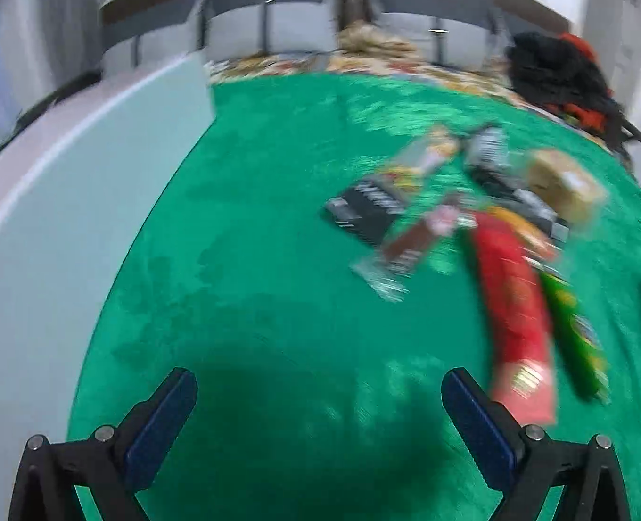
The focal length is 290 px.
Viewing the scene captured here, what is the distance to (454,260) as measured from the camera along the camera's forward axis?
18.0cm

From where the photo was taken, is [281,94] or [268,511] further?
[281,94]

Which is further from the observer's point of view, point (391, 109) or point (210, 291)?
point (391, 109)

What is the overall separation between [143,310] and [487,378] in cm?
20.3

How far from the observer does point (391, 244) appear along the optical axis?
0.574 ft

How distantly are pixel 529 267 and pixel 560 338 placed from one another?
52mm

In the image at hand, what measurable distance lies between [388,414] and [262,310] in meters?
0.086

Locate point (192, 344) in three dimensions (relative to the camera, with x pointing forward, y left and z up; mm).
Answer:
(142, 70, -44)

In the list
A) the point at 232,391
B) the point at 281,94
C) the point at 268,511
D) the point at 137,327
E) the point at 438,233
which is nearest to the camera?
the point at 268,511

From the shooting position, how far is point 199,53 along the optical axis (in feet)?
0.853

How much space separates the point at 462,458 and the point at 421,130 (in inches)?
12.82

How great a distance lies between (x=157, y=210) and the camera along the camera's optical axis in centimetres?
21.5

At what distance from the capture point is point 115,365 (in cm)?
13.0

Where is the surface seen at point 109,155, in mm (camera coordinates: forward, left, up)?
(158, 149, 79)

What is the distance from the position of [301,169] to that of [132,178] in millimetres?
141

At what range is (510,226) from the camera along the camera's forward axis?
6.95 inches

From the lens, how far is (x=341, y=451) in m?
0.109

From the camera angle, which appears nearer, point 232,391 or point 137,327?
point 232,391

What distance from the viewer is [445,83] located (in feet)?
2.446

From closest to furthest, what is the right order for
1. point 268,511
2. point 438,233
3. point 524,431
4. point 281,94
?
point 524,431 → point 268,511 → point 438,233 → point 281,94

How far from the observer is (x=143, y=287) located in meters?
0.166

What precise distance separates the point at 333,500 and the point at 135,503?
0.291 ft

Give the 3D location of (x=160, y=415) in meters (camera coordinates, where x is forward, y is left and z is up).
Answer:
(0.074, 0.052, -0.049)
